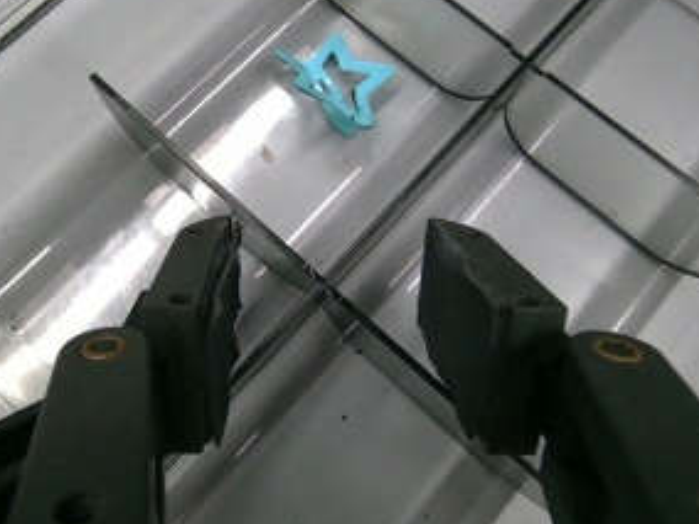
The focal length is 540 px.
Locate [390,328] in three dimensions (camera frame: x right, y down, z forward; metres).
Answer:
(0.008, 0.014, 0.116)

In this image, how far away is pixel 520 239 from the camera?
124mm

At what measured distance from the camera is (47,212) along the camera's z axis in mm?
114

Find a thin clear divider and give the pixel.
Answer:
[178,168]

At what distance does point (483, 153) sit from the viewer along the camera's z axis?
0.127m

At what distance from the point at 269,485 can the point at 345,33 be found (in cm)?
10.5

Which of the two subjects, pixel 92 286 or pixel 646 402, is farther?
pixel 92 286

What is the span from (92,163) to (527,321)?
0.101 meters

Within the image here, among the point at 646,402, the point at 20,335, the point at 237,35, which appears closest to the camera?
the point at 646,402

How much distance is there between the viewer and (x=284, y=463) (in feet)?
0.354

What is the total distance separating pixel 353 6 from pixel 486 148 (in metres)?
0.047

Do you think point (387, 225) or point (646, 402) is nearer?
point (646, 402)

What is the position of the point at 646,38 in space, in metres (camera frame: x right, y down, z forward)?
(0.073, -0.056, 0.140)

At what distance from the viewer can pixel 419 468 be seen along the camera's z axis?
0.363 ft

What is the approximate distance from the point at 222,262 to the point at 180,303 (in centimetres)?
1.3

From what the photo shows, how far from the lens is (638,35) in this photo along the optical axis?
0.461 feet

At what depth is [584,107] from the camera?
0.106 m

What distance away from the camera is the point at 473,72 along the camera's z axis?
122 mm
